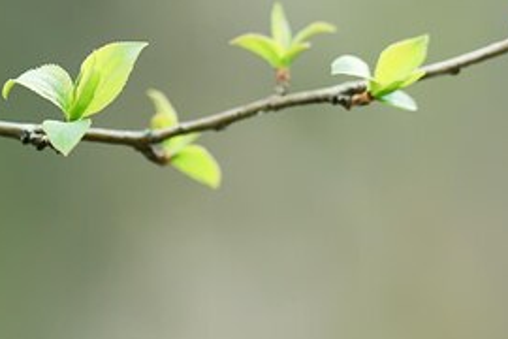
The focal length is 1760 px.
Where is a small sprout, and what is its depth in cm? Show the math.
Pixel: (79, 93)
Edges: (42, 125), (145, 42)
Span in pixels = sqrt((145 - 42)^2 + (125 - 42)^2) = 132 px
Physical span: about 2.3 cm
Depth = focal length * physical span / span in pixels = 1760 * 2.3 / 132 = 30.7 cm
